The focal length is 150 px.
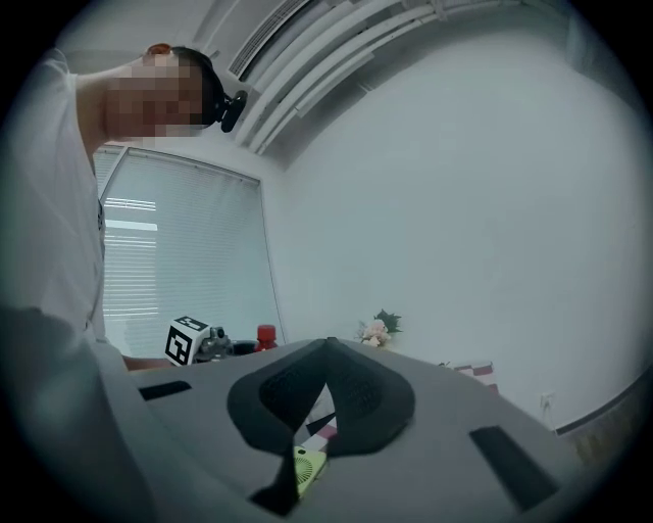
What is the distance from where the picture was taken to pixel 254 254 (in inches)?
36.81

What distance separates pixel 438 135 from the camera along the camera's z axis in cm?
57.8

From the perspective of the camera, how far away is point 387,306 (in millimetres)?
756

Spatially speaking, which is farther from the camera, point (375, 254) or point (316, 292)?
point (316, 292)

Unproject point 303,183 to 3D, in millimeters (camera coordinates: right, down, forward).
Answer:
(-201, -642, 1190)

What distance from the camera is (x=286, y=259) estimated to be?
3.583 feet

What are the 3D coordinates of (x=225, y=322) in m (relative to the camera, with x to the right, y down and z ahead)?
(-0.524, 0.316, 0.680)

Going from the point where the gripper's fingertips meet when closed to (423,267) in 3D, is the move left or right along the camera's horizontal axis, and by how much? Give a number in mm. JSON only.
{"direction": "right", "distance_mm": 462}

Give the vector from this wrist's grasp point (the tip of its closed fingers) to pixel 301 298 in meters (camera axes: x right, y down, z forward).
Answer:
(-0.174, 0.208, 0.929)

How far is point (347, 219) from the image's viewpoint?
92.9 cm

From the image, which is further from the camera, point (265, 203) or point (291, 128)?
point (291, 128)

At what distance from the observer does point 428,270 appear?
0.651 m

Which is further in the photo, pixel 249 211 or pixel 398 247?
pixel 249 211

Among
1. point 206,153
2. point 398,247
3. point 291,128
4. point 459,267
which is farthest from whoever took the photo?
point 291,128

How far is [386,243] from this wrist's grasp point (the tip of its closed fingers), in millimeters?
756

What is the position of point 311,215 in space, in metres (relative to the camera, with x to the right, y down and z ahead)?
(-0.120, -0.341, 1.114)

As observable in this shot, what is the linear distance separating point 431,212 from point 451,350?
666 mm

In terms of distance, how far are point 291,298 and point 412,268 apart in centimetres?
76.5

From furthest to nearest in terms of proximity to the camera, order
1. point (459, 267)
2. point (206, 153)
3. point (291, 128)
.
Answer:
point (291, 128), point (206, 153), point (459, 267)

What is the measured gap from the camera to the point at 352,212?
0.910 metres

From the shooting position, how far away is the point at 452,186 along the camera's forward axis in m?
0.570

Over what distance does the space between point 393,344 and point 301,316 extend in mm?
595

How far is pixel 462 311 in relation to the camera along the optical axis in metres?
0.541

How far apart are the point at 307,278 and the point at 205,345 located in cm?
90.1

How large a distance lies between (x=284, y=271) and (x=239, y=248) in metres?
0.332

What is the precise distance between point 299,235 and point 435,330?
3.508ft

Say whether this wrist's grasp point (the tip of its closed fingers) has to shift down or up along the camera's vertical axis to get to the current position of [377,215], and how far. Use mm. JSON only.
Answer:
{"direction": "up", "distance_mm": 307}
